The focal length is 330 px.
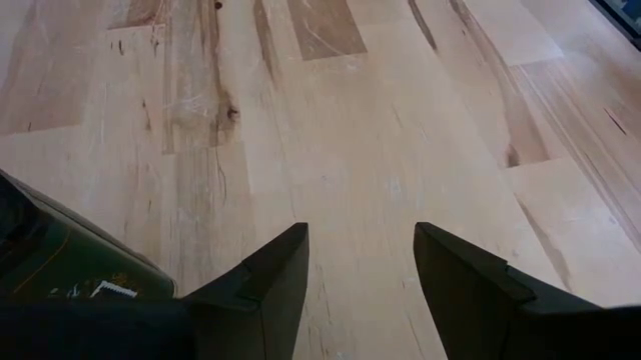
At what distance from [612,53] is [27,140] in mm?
369

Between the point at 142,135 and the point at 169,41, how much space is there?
0.259 feet

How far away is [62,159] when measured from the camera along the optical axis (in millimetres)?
170

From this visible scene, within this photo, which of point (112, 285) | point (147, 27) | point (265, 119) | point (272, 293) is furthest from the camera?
point (147, 27)

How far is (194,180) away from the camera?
0.166 m

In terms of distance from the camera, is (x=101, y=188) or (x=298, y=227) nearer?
(x=298, y=227)

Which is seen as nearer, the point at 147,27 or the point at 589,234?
the point at 589,234

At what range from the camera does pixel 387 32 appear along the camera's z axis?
0.227 meters

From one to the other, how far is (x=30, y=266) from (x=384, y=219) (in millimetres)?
128

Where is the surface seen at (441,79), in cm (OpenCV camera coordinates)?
(7.5, -6.7, 20.5)

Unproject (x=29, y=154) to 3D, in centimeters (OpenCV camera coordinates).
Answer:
(-15.6, -1.6, 17.1)

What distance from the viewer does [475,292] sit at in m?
0.068

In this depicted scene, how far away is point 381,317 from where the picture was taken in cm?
13.6

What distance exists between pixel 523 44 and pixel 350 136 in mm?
149

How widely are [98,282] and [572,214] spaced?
0.202 metres

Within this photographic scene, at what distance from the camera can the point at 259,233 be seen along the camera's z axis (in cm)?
15.3

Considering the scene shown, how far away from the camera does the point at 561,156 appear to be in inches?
7.03

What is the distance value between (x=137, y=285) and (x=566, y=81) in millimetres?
261

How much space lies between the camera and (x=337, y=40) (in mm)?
221

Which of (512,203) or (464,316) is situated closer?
(464,316)

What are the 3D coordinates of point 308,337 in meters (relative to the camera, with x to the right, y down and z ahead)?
(-0.006, 0.062, 0.132)

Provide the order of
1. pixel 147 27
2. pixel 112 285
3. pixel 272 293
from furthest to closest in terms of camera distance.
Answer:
pixel 147 27 → pixel 112 285 → pixel 272 293

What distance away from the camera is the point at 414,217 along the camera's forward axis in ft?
0.521
